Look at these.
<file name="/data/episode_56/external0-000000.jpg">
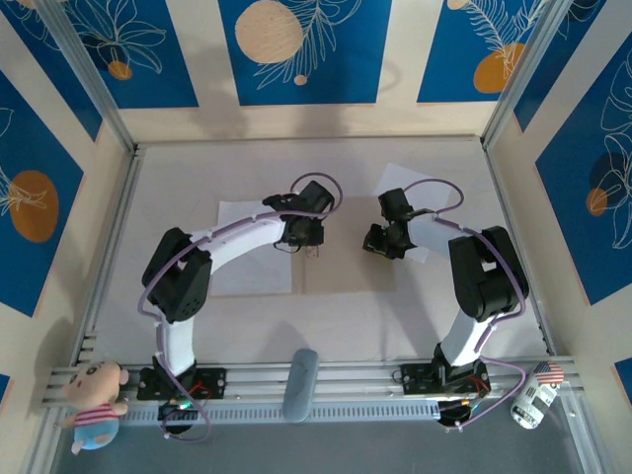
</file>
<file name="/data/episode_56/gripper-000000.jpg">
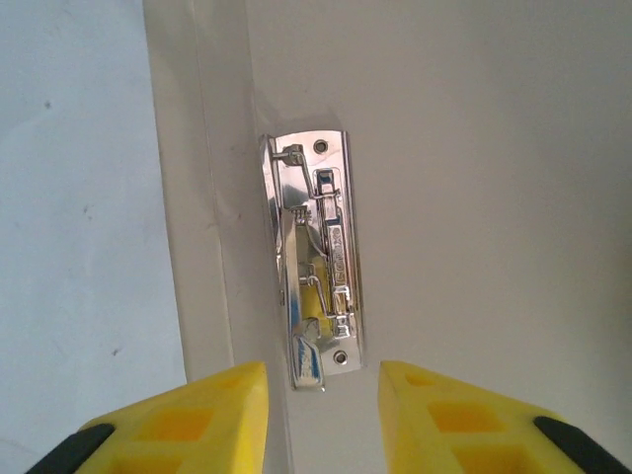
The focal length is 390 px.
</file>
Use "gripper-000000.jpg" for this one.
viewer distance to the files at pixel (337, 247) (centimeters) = 16.4
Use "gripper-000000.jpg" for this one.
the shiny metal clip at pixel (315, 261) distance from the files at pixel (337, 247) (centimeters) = 1.1
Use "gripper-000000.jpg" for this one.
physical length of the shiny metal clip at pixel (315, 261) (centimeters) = 10.3
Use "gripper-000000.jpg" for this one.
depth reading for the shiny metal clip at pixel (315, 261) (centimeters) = 16.3
